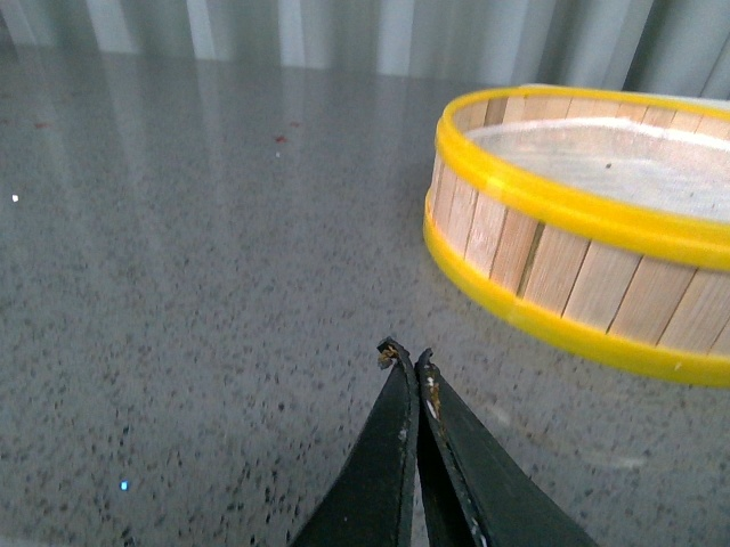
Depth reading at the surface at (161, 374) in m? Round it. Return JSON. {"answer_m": 0.17}
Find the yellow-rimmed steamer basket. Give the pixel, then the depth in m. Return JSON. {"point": [570, 262], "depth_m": 0.17}
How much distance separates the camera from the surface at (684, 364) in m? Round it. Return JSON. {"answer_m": 0.17}
